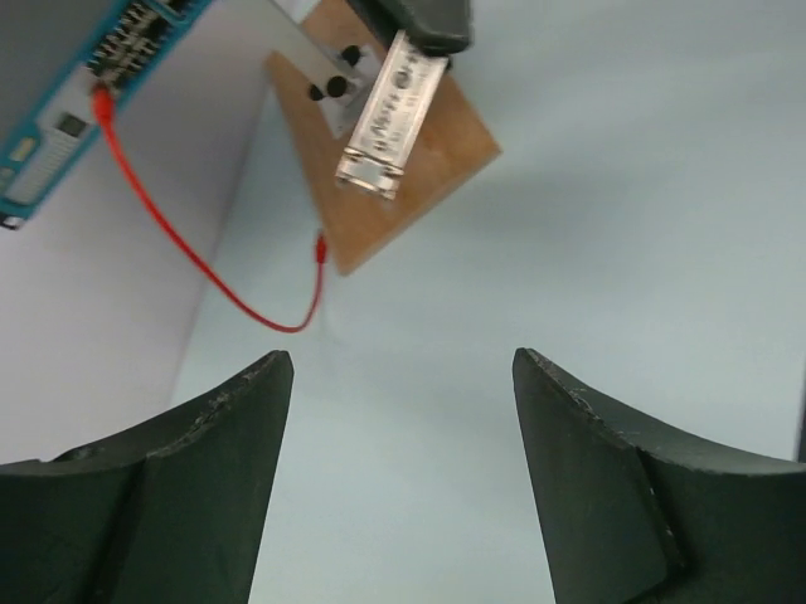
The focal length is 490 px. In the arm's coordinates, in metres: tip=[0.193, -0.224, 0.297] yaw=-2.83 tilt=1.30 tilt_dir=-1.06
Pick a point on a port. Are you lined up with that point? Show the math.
Port: at (127, 49)
Going straight down, the gripper lands at: (627, 435)
Offset right in the picture ≈ -0.207 m
Offset up in the picture ≈ 0.241 m
Picture right, in the arm's axes = (cos(yaw), sin(yaw)) = (cos(-2.83), sin(-2.83)) = (-0.952, -0.307)
Picture up, in the arm's axes = (-sin(yaw), cos(yaw)) = (0.307, -0.952)
Move = offset right · picture right + offset up · picture up = -0.207 · (-0.952, -0.307) + 0.241 · (0.307, -0.952) = (0.271, -0.166) m
New position = tip + move = (0.193, -0.224) + (0.271, -0.166) = (0.464, -0.390) m
Distance to move = √(0.271² + (-0.166)²) = 0.318 m
Lined up (within 0.02 m)? 0.318 ≥ 0.02, so no
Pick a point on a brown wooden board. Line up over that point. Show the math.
Brown wooden board: at (455, 145)
Going straight down, the gripper lands at: (627, 435)
Offset right in the picture ≈ -0.116 m
Offset up in the picture ≈ 0.297 m
Picture right, in the arm's axes = (cos(yaw), sin(yaw)) = (cos(-2.83), sin(-2.83)) = (-0.952, -0.307)
Picture up, in the arm's axes = (-sin(yaw), cos(yaw)) = (0.307, -0.952)
Move = offset right · picture right + offset up · picture up = -0.116 · (-0.952, -0.307) + 0.297 · (0.307, -0.952) = (0.202, -0.247) m
New position = tip + move = (0.193, -0.224) + (0.202, -0.247) = (0.395, -0.471) m
Distance to move = √(0.202² + (-0.247)²) = 0.319 m
Lined up already (within 0.02 m)? 0.319 ≥ 0.02, so no
